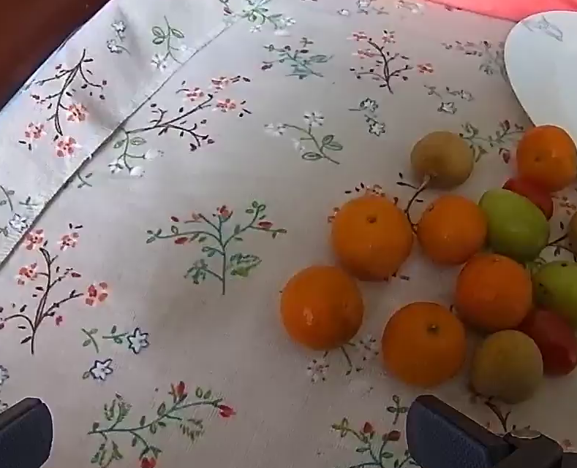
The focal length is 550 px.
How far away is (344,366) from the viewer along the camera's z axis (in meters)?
0.205

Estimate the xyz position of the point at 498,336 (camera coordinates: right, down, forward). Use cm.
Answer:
(8.0, 3.7, 19.3)

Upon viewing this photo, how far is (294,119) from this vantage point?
0.275m

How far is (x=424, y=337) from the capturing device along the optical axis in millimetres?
187

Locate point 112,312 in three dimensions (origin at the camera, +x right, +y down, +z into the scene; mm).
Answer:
(-72, 32, 214)

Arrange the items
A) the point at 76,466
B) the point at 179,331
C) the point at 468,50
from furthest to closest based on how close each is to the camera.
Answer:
the point at 468,50, the point at 179,331, the point at 76,466

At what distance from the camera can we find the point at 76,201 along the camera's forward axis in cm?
24.7

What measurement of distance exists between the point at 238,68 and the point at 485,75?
149 millimetres

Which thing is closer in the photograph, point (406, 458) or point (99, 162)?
point (406, 458)

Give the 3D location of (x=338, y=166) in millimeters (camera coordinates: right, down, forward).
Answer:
(24, -32, 258)

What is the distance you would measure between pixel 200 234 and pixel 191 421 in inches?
3.25

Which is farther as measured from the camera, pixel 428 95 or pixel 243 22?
pixel 243 22

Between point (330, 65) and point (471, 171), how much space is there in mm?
103

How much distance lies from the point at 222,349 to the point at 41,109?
147 mm

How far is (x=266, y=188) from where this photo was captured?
25.0cm

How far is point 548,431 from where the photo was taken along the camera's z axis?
19.1cm

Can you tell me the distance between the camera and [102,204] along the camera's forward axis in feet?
0.806

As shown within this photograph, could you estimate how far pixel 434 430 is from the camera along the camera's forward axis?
118 millimetres

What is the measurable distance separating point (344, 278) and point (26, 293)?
0.136m

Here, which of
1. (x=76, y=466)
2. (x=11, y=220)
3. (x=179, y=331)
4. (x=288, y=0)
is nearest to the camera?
(x=76, y=466)

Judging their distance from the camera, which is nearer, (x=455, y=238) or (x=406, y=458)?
(x=406, y=458)

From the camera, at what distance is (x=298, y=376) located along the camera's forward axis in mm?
202

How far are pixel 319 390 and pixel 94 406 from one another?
3.40 inches
